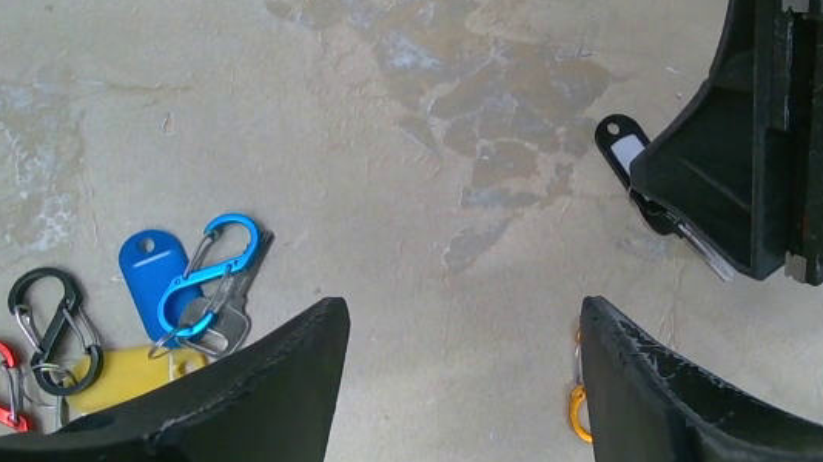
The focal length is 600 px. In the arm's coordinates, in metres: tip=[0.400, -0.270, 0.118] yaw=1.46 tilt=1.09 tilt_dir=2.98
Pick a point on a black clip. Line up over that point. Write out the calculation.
Black clip: at (68, 311)
Where the gripper would land: (449, 332)
Offset right in the picture ~ -0.145 m
Offset up in the picture ~ 0.006 m
Picture right, in the arm's axes = (cos(yaw), sin(yaw)) = (cos(1.46), sin(1.46)) = (0.111, 0.994)
Picture up, in the arm's axes = (-sin(yaw), cos(yaw)) = (-0.994, 0.111)
Move = offset right * picture right + offset up * picture up = -0.145 * (0.111, 0.994) + 0.006 * (-0.994, 0.111) = (-0.022, -0.143) m
New position = tip + move = (0.400, -0.270) + (-0.022, -0.143) = (0.378, -0.413) m
Distance to move = sqrt((-0.022)**2 + (-0.143)**2) = 0.145 m
Lined up before moving (within 0.02 m)? 0.145 >= 0.02, so no
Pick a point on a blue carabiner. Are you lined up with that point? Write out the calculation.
Blue carabiner: at (196, 277)
Where the gripper would land: (449, 332)
Offset right in the picture ~ -0.098 m
Offset up in the picture ~ 0.019 m
Picture right, in the arm's axes = (cos(yaw), sin(yaw)) = (cos(1.46), sin(1.46)) = (0.111, 0.994)
Picture up, in the arm's axes = (-sin(yaw), cos(yaw)) = (-0.994, 0.111)
Move = offset right * picture right + offset up * picture up = -0.098 * (0.111, 0.994) + 0.019 * (-0.994, 0.111) = (-0.030, -0.095) m
New position = tip + move = (0.400, -0.270) + (-0.030, -0.095) = (0.370, -0.365) m
Distance to move = sqrt((-0.030)**2 + (-0.095)**2) = 0.100 m
Lined up (within 0.02 m)? 0.100 >= 0.02, so no
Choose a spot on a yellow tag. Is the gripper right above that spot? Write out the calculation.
Yellow tag: at (130, 374)
Where the gripper would land: (449, 332)
Offset right in the picture ~ -0.120 m
Offset up in the picture ~ -0.017 m
Picture right, in the arm's axes = (cos(yaw), sin(yaw)) = (cos(1.46), sin(1.46)) = (0.111, 0.994)
Picture up, in the arm's axes = (-sin(yaw), cos(yaw)) = (-0.994, 0.111)
Move = offset right * picture right + offset up * picture up = -0.120 * (0.111, 0.994) + (-0.017) * (-0.994, 0.111) = (0.004, -0.121) m
New position = tip + move = (0.400, -0.270) + (0.004, -0.121) = (0.404, -0.391) m
Distance to move = sqrt(0.004**2 + (-0.121)**2) = 0.121 m
Lined up (within 0.02 m)? 0.121 >= 0.02, so no
